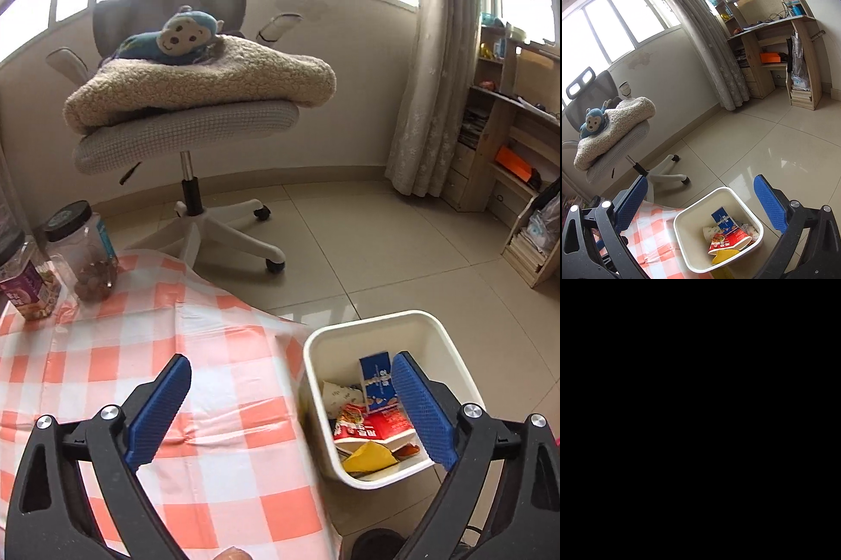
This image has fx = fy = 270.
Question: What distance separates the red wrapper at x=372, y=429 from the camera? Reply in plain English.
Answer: Approximately 37.6 centimeters.

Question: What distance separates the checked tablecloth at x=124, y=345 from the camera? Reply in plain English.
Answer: Approximately 34.2 centimeters.

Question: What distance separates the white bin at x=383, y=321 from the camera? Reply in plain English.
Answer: Approximately 37.6 centimeters.

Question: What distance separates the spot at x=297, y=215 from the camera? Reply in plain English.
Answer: Approximately 109.4 centimeters.

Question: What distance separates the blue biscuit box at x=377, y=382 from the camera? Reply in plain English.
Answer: Approximately 41.4 centimeters.

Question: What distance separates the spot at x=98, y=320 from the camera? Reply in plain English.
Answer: Approximately 36.8 centimeters.

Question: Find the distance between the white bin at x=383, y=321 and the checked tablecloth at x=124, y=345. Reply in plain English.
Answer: Estimated: 39.2 centimeters.

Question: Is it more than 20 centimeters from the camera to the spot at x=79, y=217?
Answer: yes

